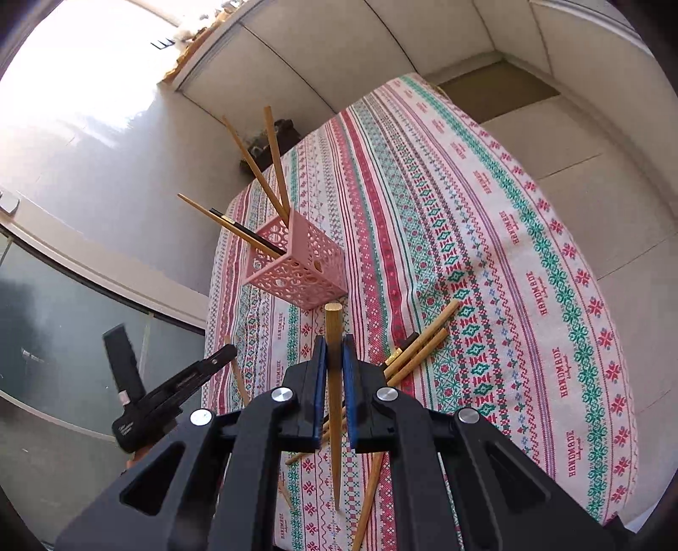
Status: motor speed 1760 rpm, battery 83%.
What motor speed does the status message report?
The reported motor speed is 1760 rpm.
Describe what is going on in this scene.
A black gripper is holding an upright wooden chopstick above a table covered with a patterned cloth. A pink basket with more sticks in it stands on the table, and other sticks lie loose on the cloth. A second black robotic gripper or arm is visible at the left.
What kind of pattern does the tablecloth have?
Stripes of small, colourful geometric and floral motifs
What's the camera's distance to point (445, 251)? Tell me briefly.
Roughly 24.3 centimetres from the viewpoint.
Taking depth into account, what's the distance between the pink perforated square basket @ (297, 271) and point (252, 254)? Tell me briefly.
Roughly 7.0 centimetres in a straight line.
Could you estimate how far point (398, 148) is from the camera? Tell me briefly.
35.1 centimetres from the camera.
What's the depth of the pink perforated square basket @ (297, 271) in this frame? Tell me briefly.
The pink perforated square basket @ (297, 271) sits about 26.2 centimetres away.
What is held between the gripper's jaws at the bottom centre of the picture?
A wooden chopstick
